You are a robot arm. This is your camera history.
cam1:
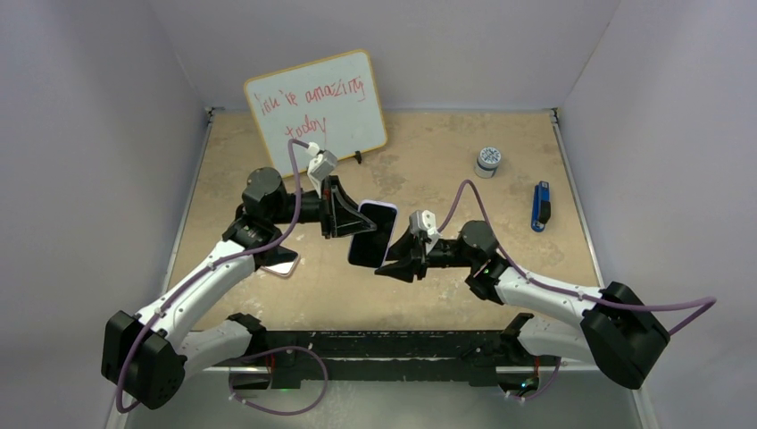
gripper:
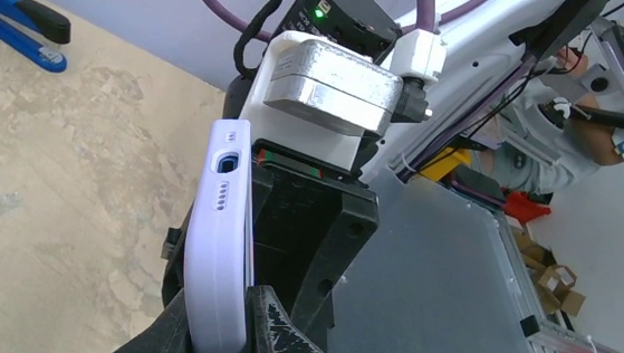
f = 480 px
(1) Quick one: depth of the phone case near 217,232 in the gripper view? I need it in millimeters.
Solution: around 96 millimetres
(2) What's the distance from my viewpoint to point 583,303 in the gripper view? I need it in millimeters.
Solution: around 2741 millimetres
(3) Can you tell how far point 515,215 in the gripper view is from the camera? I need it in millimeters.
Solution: around 3162 millimetres
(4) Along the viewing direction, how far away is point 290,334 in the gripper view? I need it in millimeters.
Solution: around 98 millimetres
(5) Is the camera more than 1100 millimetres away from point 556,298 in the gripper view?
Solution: yes
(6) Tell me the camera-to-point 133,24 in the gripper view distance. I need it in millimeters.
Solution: around 701 millimetres
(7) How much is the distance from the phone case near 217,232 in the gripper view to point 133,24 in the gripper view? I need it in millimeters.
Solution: around 695 millimetres
